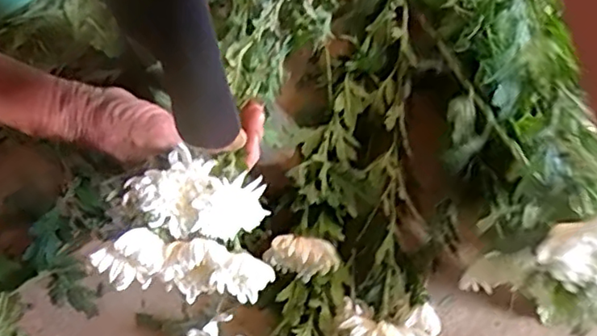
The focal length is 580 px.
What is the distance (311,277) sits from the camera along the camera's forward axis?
0.48 meters

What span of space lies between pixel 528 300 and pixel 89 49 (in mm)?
505

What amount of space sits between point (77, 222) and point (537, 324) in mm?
419

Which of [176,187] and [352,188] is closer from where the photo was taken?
[176,187]

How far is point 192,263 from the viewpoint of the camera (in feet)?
1.19

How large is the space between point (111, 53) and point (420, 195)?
14.06 inches

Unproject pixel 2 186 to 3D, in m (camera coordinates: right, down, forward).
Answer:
(-0.286, 0.018, 0.564)

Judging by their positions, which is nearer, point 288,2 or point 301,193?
point 301,193

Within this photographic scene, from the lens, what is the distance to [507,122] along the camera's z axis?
19.53 inches

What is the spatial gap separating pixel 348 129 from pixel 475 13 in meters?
0.18

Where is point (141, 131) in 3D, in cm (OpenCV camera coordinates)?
(-11.1, -2.6, 41.2)

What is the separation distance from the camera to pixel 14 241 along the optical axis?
53.6cm

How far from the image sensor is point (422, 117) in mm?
621

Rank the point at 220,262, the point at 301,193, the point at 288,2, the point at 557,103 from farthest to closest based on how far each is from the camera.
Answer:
1. the point at 288,2
2. the point at 301,193
3. the point at 557,103
4. the point at 220,262

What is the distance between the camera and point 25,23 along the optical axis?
0.64 meters

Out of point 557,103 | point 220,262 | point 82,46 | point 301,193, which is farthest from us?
point 82,46

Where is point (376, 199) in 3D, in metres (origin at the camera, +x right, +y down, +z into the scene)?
(0.068, 0.028, 0.513)

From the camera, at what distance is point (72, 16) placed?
646 mm

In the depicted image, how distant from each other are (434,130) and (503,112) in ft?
0.41

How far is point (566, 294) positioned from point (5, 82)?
39.4 centimetres

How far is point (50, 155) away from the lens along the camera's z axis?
0.58 m

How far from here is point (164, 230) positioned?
1.257 ft
